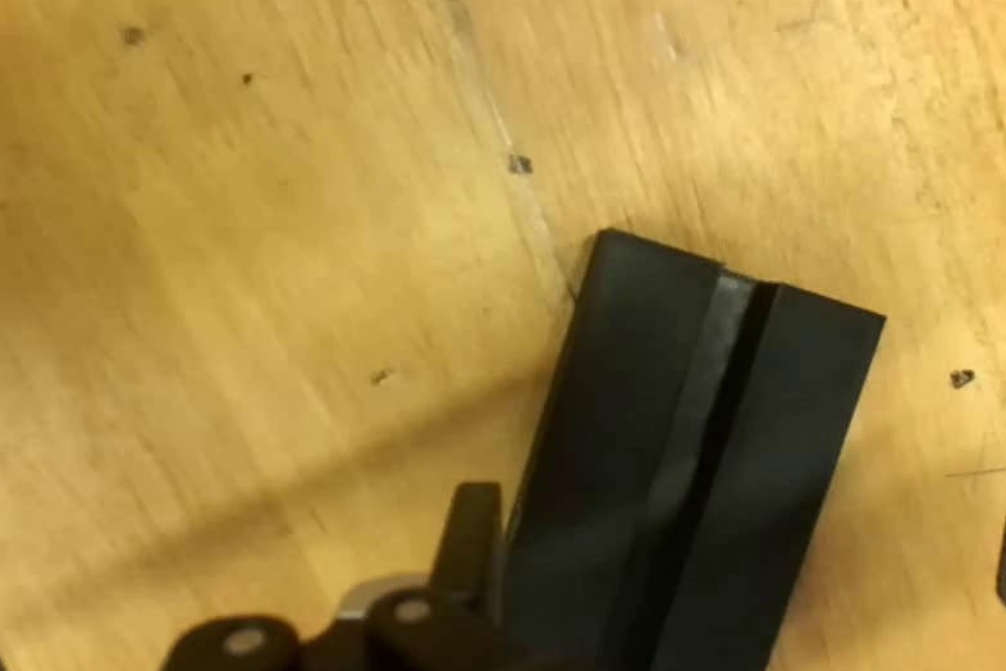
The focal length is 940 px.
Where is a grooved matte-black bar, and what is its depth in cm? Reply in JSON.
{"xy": [713, 363], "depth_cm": 20.1}
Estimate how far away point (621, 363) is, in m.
0.194
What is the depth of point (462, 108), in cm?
19.7
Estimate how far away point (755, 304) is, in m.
0.200
